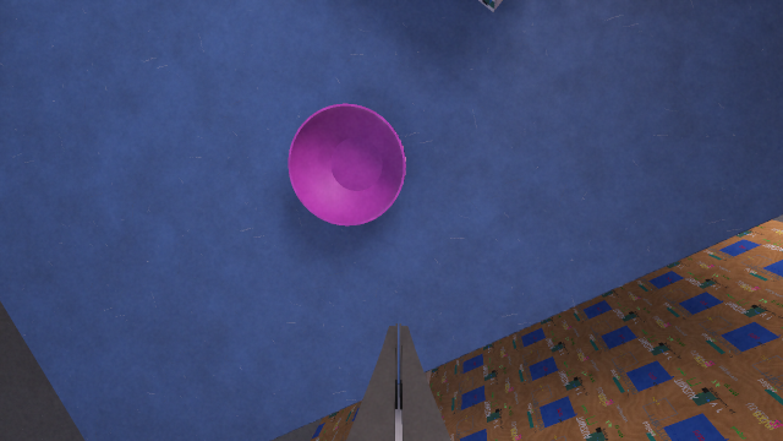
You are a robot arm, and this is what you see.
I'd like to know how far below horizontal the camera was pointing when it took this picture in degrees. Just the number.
77
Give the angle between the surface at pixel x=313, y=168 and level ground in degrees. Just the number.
46
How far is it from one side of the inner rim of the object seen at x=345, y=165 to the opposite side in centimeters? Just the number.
13
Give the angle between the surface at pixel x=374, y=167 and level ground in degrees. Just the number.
1
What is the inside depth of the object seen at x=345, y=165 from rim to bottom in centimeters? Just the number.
5
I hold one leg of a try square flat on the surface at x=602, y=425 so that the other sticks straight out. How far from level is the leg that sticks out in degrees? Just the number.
0
